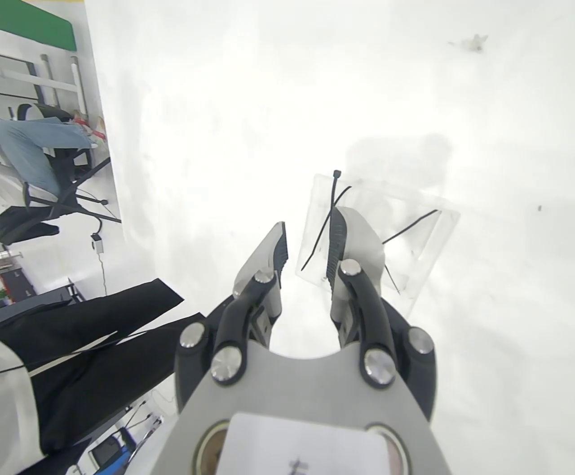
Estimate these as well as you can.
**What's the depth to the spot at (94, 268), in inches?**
Estimated at 115.7 inches.

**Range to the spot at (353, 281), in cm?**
Somewhere near 8.1 centimetres.

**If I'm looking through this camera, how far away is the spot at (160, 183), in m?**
I'd estimate 0.324 metres.

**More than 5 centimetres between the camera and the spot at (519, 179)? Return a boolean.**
true

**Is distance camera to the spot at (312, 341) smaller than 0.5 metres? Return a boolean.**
true

